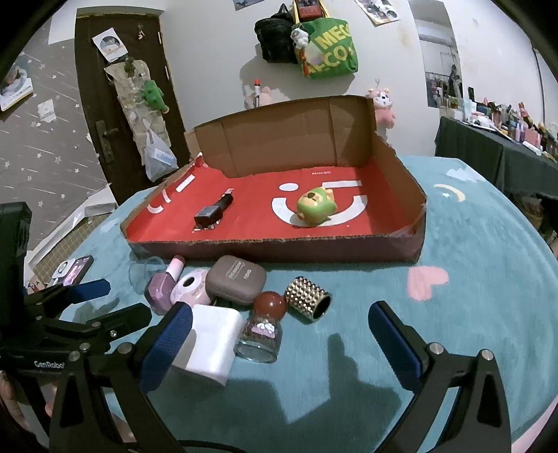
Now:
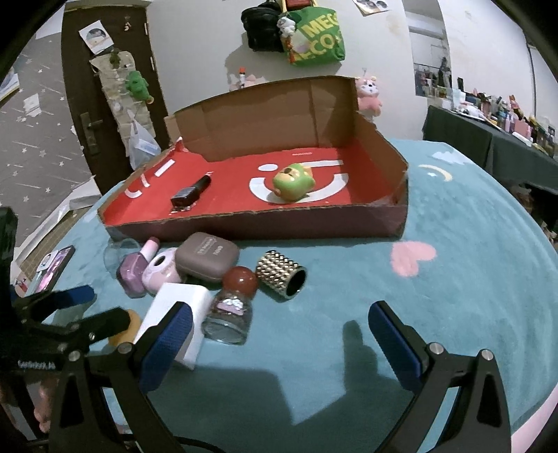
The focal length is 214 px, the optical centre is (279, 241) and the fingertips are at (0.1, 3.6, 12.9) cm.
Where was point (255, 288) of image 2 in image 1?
[284, 311]
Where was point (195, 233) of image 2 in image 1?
[224, 256]
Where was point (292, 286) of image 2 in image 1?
[318, 310]
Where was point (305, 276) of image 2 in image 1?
[330, 301]
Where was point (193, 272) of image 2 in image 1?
[224, 295]
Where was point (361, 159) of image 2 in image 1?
[379, 181]
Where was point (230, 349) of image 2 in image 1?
[260, 367]
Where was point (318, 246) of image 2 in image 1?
[340, 271]
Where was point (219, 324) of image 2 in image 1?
[253, 346]
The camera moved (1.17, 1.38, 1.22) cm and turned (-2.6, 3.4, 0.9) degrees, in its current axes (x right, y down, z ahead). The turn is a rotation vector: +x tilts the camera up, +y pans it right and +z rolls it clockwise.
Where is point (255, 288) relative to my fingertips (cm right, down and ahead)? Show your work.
Match in image 1: (284, 311)
Lens distortion: small
With the camera's turn undone = (284, 311) rotated by (2.6, -3.4, -0.9) degrees = (272, 300)
Shift in x = 272 - 255 = 17 px
Pixels from centre = 272 - 279 = -7 px
Depth = (focal length * move right - pixels from centre * move ahead) / shift = (214 * 1.17 - (-7) * 1.22) / 17 = (250.38 - (-8.54)) / 17 = 258.92 / 17 = 15.2 cm
Right of the camera = (x - centre x) * depth / focal length = (255 - 279) * 15.2 / 214 = -1.7 cm
Down from the camera = (y - centre y) * depth / focal length = (288 - 241) * 15.2 / 214 = 3.3 cm
Offset = (right, down, depth) - fingertips = (-1.7, 3.3, 15.2) - (0.1, 3.6, 12.9) = (-1.8, -0.3, 2.3) cm
Is that point where the fingertips would close? no
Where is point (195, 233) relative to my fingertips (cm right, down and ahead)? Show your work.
Match in image 1: (224, 256)
Lens distortion: too large to triangulate
Depth by eye ≈ 18.5 cm
Right of the camera ≈ -7.7 cm
Down from the camera ≈ -0.8 cm
Offset = (right, down, depth) - fingertips = (-7.7, -0.8, 18.5) - (0.1, 3.6, 12.9) = (-7.8, -4.4, 5.6) cm
Is that point where the fingertips would close? no
